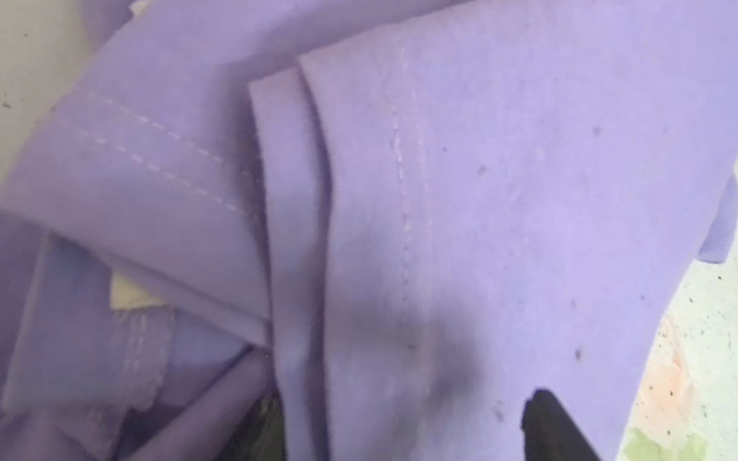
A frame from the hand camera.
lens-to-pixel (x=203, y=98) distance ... 94 millimeters
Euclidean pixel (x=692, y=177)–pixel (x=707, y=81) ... 27 millimeters
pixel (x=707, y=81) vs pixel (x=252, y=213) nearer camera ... pixel (x=252, y=213)
